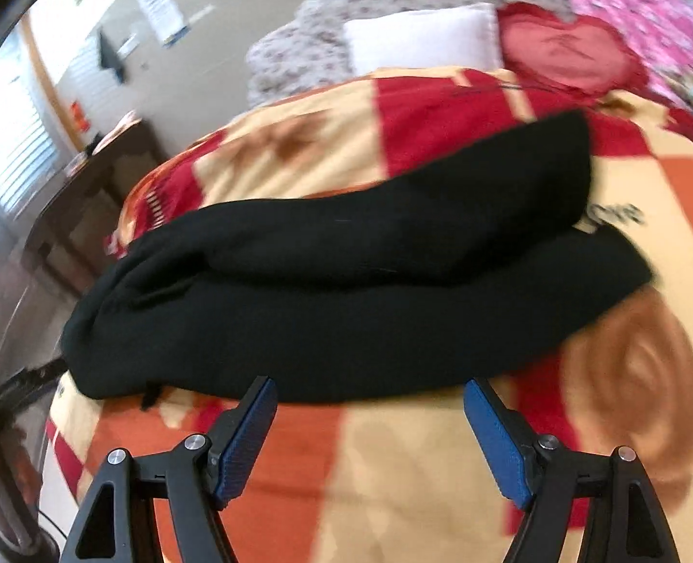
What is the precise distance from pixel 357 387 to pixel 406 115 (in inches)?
8.93

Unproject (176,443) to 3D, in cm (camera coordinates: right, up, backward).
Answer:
(-12.5, -11.2, -16.6)

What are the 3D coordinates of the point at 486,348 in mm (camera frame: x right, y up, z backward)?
(70, -33, -135)

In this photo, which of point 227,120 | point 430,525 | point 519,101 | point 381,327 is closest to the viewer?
point 430,525

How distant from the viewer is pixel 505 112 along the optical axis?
20.0 cm

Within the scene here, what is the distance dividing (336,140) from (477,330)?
21.4 centimetres

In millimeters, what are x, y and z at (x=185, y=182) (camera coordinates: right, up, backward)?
(-232, 146, -370)

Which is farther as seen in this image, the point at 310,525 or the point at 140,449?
the point at 140,449

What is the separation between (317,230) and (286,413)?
12.2 cm

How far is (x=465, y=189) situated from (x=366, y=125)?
0.424 ft

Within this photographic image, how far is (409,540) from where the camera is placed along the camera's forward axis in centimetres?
9.3

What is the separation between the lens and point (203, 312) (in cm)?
21.6

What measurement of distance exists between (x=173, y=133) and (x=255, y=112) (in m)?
1.403

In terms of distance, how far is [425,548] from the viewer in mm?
88

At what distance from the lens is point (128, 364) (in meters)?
0.202

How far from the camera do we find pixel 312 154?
275mm

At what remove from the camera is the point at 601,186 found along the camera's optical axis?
16.4 centimetres

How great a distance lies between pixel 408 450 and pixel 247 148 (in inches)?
13.21

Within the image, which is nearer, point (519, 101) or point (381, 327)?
point (381, 327)

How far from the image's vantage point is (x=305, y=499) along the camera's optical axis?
0.120 metres

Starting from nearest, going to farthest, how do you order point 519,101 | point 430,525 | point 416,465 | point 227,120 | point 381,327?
point 430,525 < point 416,465 < point 381,327 < point 519,101 < point 227,120

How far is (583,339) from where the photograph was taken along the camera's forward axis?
121mm

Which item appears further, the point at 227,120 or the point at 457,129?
the point at 227,120
